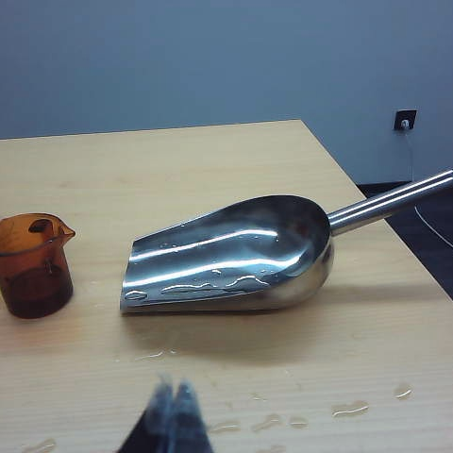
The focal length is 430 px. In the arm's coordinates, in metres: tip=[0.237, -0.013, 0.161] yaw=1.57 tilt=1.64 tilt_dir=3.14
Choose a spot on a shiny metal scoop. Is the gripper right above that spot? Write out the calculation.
Shiny metal scoop: at (229, 255)
Where the gripper would land: below the image
Offset right in the image: about 0.010 m
Offset up in the image: about 0.238 m
Image right, in the arm's axes = (cos(yaw), sin(yaw)) = (cos(1.57), sin(1.57)) = (0.001, 1.000)
Image up, in the arm's axes = (-sin(yaw), cos(yaw)) = (-1.000, 0.001)
Move = offset right * image right + offset up * image up = 0.010 * (0.001, 1.000) + 0.238 * (-1.000, 0.001) = (-0.238, 0.010) m
New position = tip + move = (0.237, -0.013) + (-0.238, 0.010) = (-0.001, -0.003) m
Distance to move = sqrt((-0.238)^2 + 0.010^2) = 0.238 m
Lined up (within 0.02 m)? 0.238 >= 0.02, so no
